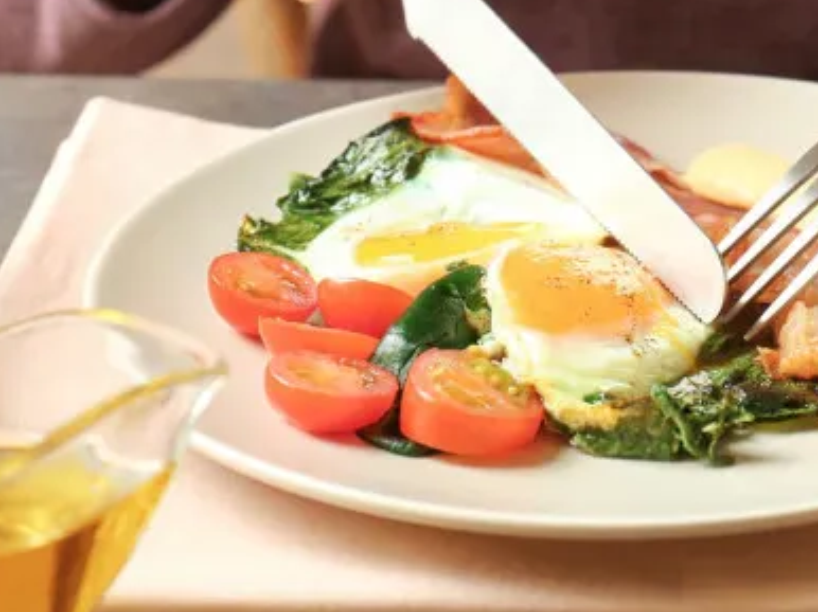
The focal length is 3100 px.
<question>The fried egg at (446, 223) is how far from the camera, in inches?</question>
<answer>30.2 in.</answer>
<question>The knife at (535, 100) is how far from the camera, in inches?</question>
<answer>29.8 in.</answer>
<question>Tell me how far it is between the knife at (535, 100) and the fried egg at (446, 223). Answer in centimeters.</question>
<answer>3.9 cm.</answer>
